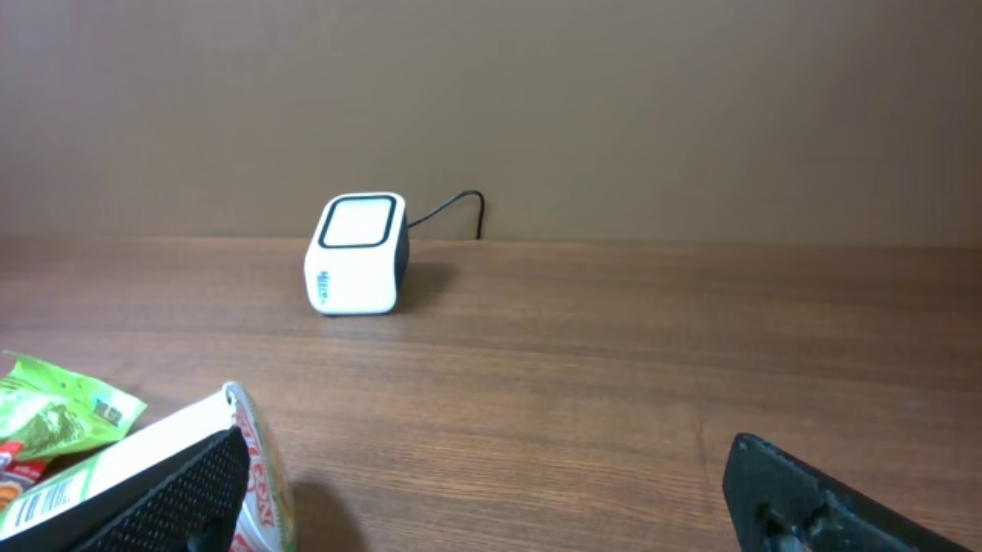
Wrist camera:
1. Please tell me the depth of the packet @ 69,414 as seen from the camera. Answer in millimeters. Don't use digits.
Three hundred thirty millimetres.
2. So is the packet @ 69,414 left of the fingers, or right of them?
Left.
